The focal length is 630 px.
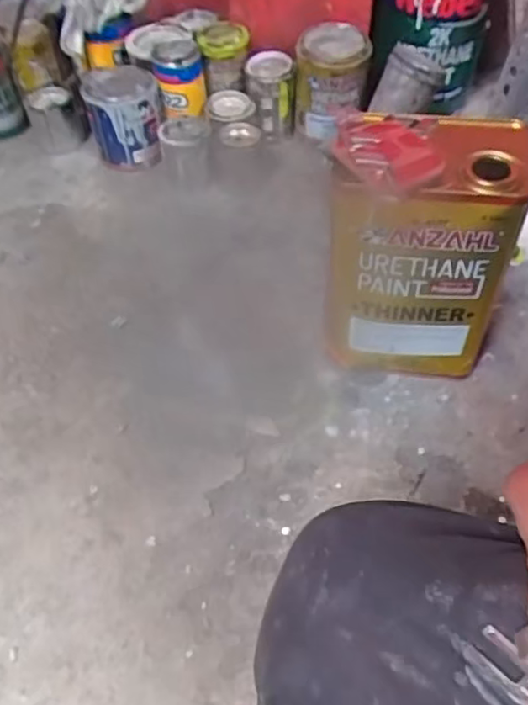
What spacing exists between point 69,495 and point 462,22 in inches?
32.01

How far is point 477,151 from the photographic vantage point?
0.55 m

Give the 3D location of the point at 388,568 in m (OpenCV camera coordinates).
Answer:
(0.050, 0.086, 0.245)

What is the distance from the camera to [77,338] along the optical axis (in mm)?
759

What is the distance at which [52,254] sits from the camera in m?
0.87

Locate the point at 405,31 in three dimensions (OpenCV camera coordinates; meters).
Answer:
(0.211, -0.475, 0.971)

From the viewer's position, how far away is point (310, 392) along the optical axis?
703mm

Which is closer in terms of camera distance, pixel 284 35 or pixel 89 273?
pixel 89 273

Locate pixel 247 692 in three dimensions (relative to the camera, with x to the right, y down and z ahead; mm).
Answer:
(-14, 280, 498)

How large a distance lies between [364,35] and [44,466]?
718mm

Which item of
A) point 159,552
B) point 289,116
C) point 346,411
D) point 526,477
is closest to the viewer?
point 526,477

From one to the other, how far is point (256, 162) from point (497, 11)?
0.44 m

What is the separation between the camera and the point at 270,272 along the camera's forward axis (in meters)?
0.88

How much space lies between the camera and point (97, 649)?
1.730ft

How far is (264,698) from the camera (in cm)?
24.2

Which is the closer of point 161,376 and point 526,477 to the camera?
point 526,477

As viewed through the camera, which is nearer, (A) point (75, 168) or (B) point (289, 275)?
(B) point (289, 275)

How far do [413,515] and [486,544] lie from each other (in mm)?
32

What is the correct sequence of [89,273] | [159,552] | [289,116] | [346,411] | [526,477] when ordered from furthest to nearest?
[289,116], [89,273], [346,411], [159,552], [526,477]

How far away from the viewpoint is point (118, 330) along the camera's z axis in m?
0.77

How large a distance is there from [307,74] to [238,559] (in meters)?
0.67

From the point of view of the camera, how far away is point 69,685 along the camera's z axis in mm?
509

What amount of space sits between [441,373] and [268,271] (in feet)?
0.97
